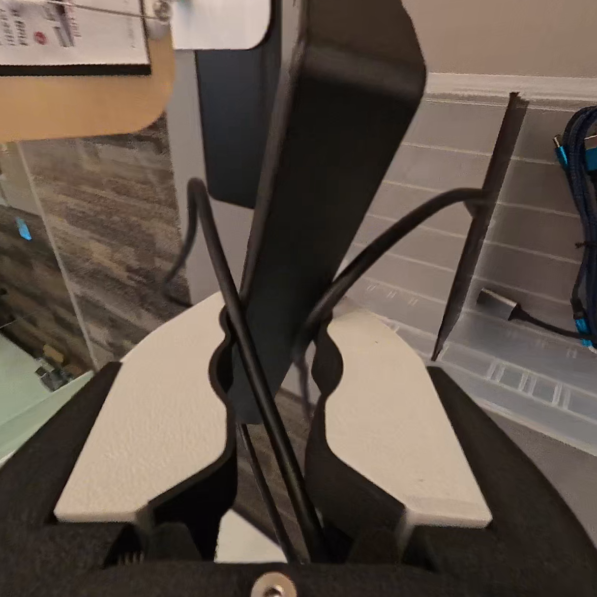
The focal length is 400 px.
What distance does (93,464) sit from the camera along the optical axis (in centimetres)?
6.6

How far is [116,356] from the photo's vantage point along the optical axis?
280.7 centimetres

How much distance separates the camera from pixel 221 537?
8.095ft

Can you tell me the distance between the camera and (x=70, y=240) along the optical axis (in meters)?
2.412

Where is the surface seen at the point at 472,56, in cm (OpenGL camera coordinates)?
(12.7, 17.7, -31.2)

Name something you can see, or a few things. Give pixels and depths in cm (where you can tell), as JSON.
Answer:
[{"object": "black hub", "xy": [322, 206], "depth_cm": 8.8}, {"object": "clear bin", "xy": [522, 405]}]

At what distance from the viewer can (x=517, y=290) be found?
0.356 meters

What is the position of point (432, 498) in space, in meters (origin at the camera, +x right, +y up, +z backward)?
(0.022, -0.033, -0.065)

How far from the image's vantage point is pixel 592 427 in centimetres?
28.5

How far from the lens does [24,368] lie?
3819 mm

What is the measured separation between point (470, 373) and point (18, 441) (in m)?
3.475

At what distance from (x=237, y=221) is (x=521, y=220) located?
0.318 m

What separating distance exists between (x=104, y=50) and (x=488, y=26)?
0.270 m

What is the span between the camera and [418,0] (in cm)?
31.6

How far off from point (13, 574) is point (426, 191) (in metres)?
0.376
